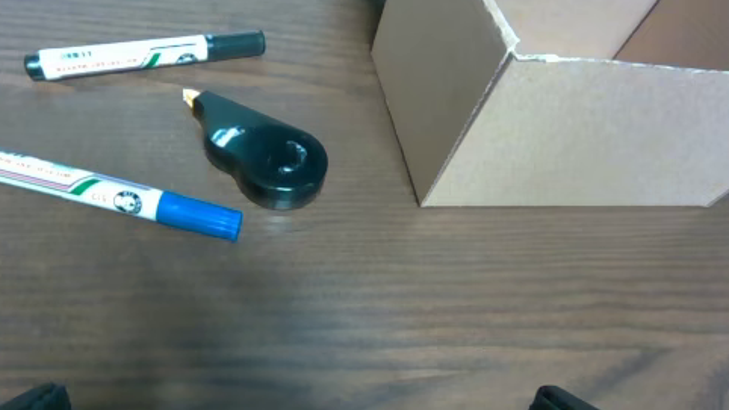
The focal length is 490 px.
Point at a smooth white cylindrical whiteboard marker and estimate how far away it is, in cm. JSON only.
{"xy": [55, 64], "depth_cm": 26.9}
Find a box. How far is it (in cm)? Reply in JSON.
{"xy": [580, 80], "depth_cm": 19.6}
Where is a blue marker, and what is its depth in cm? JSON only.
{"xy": [17, 170], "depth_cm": 22.5}
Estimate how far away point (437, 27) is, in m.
0.23
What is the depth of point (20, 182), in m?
0.23
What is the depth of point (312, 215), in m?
0.25
